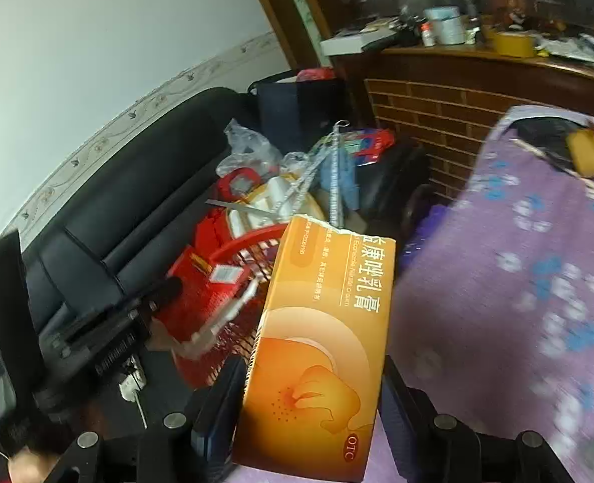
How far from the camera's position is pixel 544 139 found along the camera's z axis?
0.324 m

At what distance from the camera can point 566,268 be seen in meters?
0.217

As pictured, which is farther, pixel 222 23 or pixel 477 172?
pixel 222 23

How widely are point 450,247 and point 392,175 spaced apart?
63.7 cm

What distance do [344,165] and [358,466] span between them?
2.958 feet

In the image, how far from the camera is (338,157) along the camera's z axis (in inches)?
37.41

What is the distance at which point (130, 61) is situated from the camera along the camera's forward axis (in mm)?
986

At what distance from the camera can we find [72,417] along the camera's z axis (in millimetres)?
106

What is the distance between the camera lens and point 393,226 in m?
0.923

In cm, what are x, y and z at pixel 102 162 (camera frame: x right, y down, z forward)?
(-78.2, -34.4, 104.1)

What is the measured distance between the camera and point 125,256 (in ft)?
3.114

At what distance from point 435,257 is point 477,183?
138mm

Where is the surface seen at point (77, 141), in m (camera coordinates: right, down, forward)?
(-0.872, -0.434, 0.957)

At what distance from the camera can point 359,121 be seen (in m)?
1.150

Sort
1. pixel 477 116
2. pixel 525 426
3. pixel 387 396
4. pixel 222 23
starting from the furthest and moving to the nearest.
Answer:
pixel 222 23, pixel 477 116, pixel 525 426, pixel 387 396

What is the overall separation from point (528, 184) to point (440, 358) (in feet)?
0.875

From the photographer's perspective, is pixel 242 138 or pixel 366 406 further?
pixel 242 138
